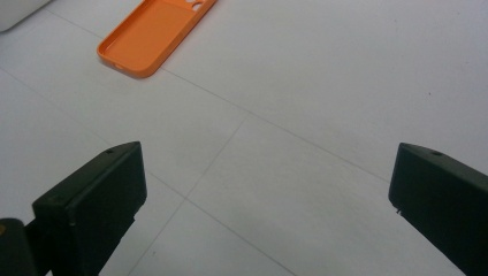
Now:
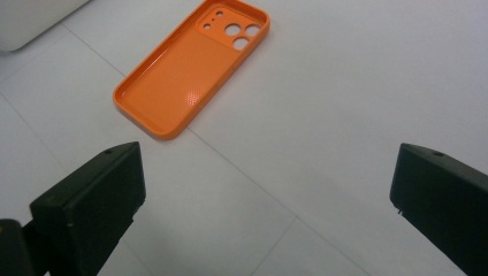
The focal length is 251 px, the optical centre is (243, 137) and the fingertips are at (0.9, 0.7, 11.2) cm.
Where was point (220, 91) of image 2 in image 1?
[184, 40]
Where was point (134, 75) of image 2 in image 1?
[114, 33]
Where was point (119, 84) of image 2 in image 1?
[101, 41]
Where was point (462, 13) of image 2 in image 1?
out of view
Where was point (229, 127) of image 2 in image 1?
[194, 62]
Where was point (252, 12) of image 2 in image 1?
out of view
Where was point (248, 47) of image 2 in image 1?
[202, 7]
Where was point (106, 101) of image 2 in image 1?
[91, 58]
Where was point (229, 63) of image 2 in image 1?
[189, 18]
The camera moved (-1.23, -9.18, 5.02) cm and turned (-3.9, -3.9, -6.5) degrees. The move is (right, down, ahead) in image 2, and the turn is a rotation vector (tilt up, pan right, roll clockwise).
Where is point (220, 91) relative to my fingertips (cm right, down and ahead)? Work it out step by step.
Same point in image 1: (184, 40)
Lens distortion: small
Corrected for the turn = (184, 40) rotated by (3.9, 3.9, 6.5) degrees = (213, 16)
Parallax in y = 16 − 91 = -75 px
Pixels from centre = 16 − 137 = -121 px
Depth = (focal length × move down − pixels from centre × move ahead) ÷ parallax = (251 × (-9.18) − (-121) × 5.02) ÷ (-75) = (-2304.18 − (-607.42)) ÷ (-75) = -1696.76 ÷ (-75) = 22.6 cm
Right of the camera = (x − centre x) × depth ÷ focal length = (220 − 243) × 22.6 ÷ 251 = -2.1 cm
Down from the camera = (y − centre y) × depth ÷ focal length = (91 − 137) × 22.6 ÷ 251 = -4.1 cm
Offset = (right, down, depth) − fingertips = (-2.1, -4.1, 22.6) − (0.9, 0.7, 11.2) = (-3.0, -4.8, 11.4) cm
Is that point where the fingertips would close? no
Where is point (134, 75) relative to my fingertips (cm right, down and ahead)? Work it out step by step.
Same point in image 1: (114, 33)
Lens distortion: small
Corrected for the turn = (114, 33) rotated by (3.9, 3.9, 6.5) degrees = (144, 3)
Parallax in y = 3 − 75 = -72 px
Pixels from centre = 3 − 137 = -134 px
Depth = (focal length × move down − pixels from centre × move ahead) ÷ parallax = (251 × (-9.18) − (-134) × 5.02) ÷ (-72) = (-2304.18 − (-672.68)) ÷ (-72) = -1631.5 ÷ (-72) = 22.7 cm
Right of the camera = (x − centre x) × depth ÷ focal length = (134 − 243) × 22.7 ÷ 251 = -9.9 cm
Down from the camera = (y − centre y) × depth ÷ focal length = (75 − 137) × 22.7 ÷ 251 = -5.6 cm
Offset = (right, down, depth) − fingertips = (-9.9, -5.6, 22.7) − (0.9, 0.7, 11.2) = (-10.8, -6.3, 11.5) cm
Is that point where the fingertips would close? no
